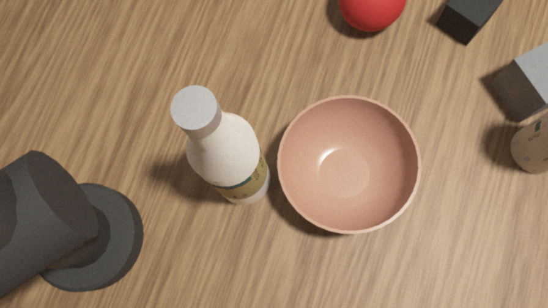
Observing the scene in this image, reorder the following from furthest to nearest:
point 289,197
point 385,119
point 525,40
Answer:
point 525,40 > point 385,119 > point 289,197

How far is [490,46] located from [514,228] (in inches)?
8.30

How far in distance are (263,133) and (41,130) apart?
0.887ft

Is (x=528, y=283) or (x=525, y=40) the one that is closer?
(x=528, y=283)

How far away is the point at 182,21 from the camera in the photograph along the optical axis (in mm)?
564

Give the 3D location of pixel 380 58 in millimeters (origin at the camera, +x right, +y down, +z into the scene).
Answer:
(127, -114, 532)

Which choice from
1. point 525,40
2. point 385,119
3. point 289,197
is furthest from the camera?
point 525,40

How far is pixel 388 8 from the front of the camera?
19.09 inches

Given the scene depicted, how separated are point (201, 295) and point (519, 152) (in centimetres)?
36.9

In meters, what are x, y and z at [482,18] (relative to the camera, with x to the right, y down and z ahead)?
(0.226, -0.148, 0.487)

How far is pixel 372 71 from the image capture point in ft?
1.73

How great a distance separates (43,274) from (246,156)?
0.881ft

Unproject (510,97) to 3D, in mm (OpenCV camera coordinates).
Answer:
(259, -62, 491)

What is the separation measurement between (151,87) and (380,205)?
0.992 ft

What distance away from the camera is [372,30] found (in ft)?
1.68

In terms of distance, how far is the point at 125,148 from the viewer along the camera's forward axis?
527 mm

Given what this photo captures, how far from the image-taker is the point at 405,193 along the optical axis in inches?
17.76

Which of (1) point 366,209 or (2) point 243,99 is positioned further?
(2) point 243,99

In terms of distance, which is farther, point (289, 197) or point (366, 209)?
point (366, 209)

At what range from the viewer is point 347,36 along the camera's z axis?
21.33 inches

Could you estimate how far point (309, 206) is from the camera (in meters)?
0.47

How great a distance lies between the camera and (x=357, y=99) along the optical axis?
0.46 metres

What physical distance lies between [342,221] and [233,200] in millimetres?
116
